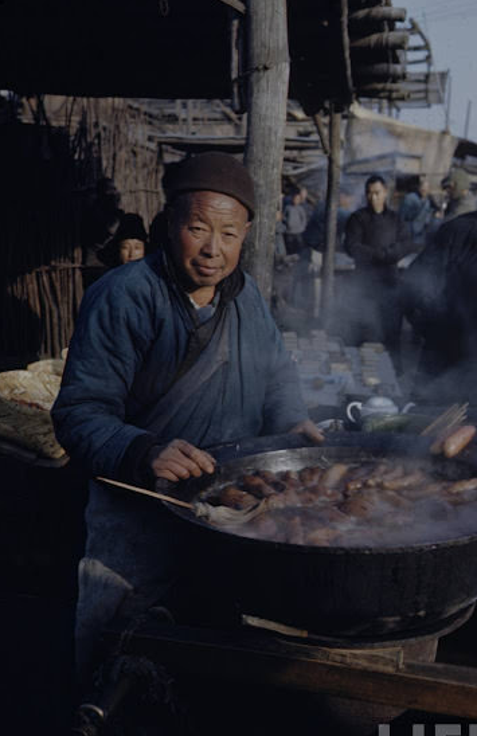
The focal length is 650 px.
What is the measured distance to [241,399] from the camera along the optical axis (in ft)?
9.50

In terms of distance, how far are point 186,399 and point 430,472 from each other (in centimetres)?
103

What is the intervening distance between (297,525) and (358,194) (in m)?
20.8

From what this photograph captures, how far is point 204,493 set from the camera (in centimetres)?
234

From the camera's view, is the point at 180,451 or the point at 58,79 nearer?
the point at 180,451

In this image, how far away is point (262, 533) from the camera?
2008 millimetres

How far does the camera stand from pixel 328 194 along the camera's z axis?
33.3 feet

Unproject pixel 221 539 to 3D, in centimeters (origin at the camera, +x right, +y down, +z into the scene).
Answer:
(-5, 47, 179)

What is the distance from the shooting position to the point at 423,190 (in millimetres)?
16228

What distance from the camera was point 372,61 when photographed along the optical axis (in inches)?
281

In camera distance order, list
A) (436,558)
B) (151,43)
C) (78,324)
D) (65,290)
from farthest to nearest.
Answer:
1. (65,290)
2. (151,43)
3. (78,324)
4. (436,558)

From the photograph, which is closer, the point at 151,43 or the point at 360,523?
the point at 360,523

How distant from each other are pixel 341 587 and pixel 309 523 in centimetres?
30

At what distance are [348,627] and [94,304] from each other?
1.50 meters

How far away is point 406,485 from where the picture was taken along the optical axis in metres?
2.40

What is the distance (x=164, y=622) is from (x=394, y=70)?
680cm

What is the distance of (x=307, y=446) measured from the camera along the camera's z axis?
2671 millimetres

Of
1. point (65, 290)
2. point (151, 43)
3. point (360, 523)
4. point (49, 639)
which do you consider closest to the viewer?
point (360, 523)

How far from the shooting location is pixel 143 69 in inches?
268

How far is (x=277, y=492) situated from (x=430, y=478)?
67 cm

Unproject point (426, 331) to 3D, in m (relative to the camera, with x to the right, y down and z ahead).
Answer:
(1.26, -0.25, 4.38)

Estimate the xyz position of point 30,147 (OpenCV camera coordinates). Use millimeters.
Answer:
(-2818, -2991, 8719)
